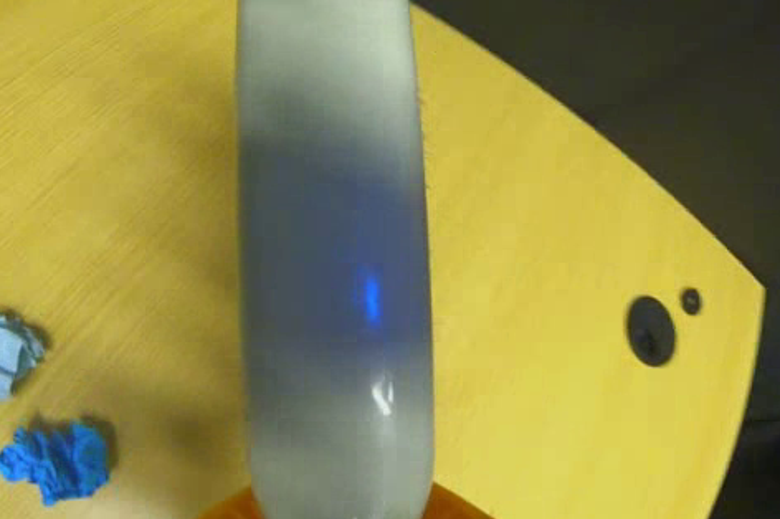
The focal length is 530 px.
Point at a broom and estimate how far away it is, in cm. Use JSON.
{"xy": [331, 266], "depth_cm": 8.1}
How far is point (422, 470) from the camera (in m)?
0.086
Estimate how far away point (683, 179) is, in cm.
40.3
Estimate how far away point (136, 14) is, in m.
0.293
